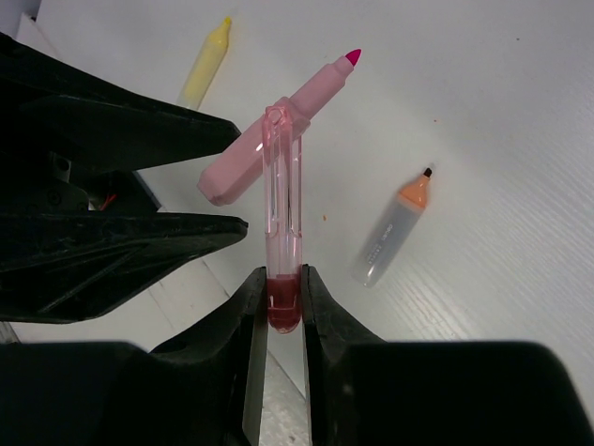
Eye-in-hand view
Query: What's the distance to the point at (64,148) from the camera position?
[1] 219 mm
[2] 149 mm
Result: [2]
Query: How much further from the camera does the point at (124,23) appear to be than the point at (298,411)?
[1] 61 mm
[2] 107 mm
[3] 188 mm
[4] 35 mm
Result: [1]
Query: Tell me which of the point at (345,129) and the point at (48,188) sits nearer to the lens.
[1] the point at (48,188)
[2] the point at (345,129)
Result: [1]
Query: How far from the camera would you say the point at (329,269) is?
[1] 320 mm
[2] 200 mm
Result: [1]
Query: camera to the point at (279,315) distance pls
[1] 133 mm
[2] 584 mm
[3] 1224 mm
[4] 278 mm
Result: [1]
